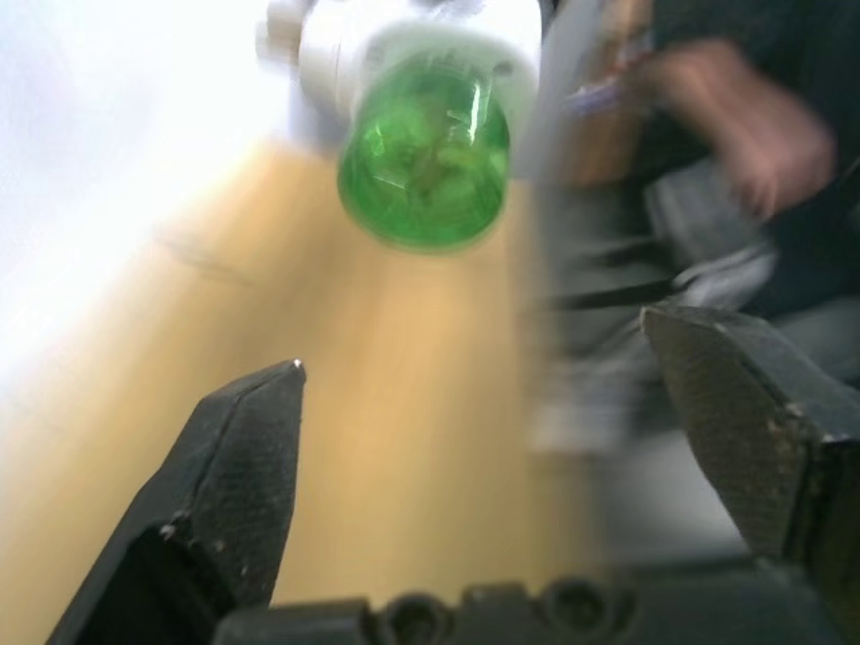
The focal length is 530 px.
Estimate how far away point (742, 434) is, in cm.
7.0
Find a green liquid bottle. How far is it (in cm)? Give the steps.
Position in the image: (422, 178)
Edge pixels: (404, 246), (454, 66)
Size in pixels = √((454 − 404)² + (246 − 66)²) = 187 px
Physical size ≈ 5.4 cm
Depth = focal length × physical size ÷ size in pixels = 530 × 5.4 ÷ 187 = 15.3 cm
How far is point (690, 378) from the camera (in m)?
0.085
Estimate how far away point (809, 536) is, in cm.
6.2
